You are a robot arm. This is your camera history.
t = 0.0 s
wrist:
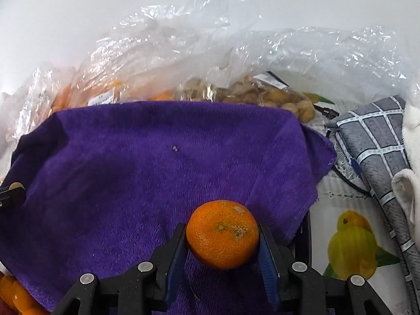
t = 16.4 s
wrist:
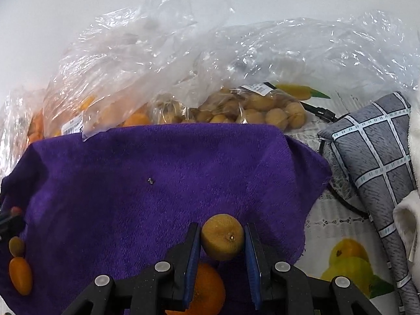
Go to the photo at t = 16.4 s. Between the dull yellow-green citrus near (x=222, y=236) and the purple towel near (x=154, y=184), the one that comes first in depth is the dull yellow-green citrus.
